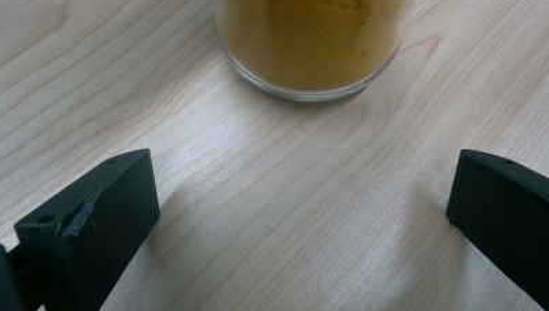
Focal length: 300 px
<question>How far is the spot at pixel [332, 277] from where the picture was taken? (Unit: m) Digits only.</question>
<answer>0.086</answer>
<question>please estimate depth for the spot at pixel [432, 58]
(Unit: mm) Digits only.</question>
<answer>120</answer>
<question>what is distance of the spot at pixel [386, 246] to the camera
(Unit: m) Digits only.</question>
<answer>0.090</answer>
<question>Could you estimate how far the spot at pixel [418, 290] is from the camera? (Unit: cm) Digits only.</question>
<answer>8.5</answer>
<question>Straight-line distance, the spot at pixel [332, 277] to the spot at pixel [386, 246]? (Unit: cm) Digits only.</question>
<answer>1.9</answer>
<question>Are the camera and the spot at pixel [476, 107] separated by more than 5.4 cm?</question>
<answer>Yes</answer>
